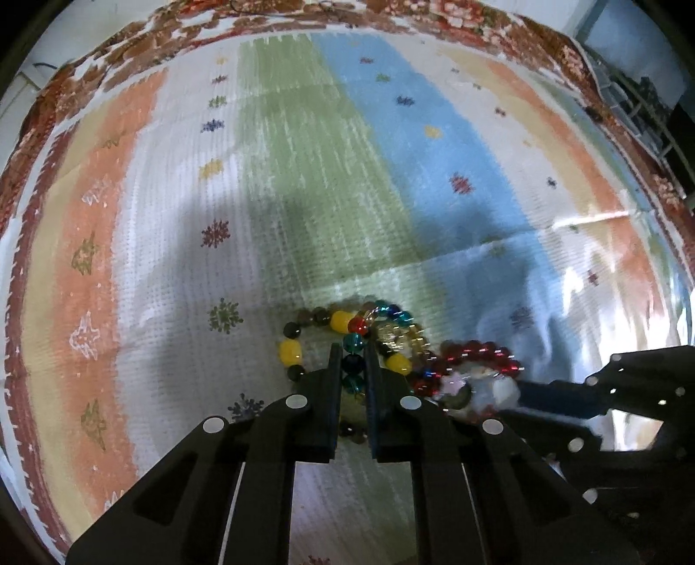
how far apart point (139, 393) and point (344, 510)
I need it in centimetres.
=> Best guess: 15 centimetres.
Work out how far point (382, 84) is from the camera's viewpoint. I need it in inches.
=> The camera is 9 inches from point (382, 84).
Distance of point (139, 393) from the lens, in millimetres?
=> Looks like 119 millimetres.
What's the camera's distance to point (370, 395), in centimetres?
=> It's about 9 centimetres away.
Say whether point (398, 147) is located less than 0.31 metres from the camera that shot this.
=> yes
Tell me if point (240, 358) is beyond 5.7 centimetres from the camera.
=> yes
